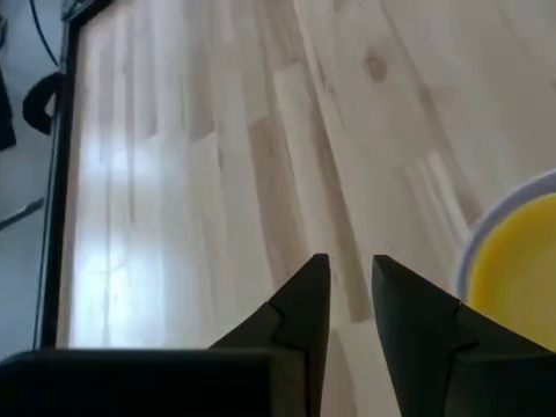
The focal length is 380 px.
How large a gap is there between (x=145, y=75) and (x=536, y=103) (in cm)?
50.9

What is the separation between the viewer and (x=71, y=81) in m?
0.673

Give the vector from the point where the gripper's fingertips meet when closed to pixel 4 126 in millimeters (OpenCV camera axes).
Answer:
(-171, -65, 114)

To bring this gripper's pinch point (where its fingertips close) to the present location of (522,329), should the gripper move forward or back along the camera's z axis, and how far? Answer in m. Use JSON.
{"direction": "forward", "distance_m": 0.084}

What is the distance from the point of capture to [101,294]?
0.467 metres

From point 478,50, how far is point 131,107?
46.1 cm

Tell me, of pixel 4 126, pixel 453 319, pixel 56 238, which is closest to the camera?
pixel 453 319

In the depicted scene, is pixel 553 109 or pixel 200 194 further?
pixel 200 194

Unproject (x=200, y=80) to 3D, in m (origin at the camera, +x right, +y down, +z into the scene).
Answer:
(-0.100, -0.168, 0.506)

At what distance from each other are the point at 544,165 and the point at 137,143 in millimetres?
476

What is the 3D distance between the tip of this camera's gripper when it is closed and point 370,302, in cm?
20.7

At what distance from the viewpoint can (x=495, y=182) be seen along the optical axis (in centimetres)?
27.9

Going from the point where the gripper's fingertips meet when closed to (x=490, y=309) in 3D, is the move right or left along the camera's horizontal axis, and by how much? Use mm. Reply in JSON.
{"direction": "right", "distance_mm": 97}

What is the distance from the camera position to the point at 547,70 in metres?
0.284

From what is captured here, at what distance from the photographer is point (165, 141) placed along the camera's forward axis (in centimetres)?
50.1

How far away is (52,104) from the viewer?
2.177ft

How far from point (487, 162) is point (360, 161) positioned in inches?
4.27

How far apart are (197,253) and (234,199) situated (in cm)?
6.9

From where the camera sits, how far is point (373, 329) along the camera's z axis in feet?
0.957

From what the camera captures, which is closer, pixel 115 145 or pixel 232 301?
pixel 232 301

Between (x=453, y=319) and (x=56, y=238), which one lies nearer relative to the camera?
(x=453, y=319)

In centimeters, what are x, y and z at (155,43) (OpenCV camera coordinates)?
(-18.4, -25.0, 59.1)

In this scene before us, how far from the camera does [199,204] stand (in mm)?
433

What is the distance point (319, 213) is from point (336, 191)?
0.026 m

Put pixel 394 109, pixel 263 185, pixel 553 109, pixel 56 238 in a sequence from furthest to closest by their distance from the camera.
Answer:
1. pixel 56 238
2. pixel 263 185
3. pixel 394 109
4. pixel 553 109

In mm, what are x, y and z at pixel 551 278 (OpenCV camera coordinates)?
(152, 39, 193)

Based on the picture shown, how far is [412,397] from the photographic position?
0.072m
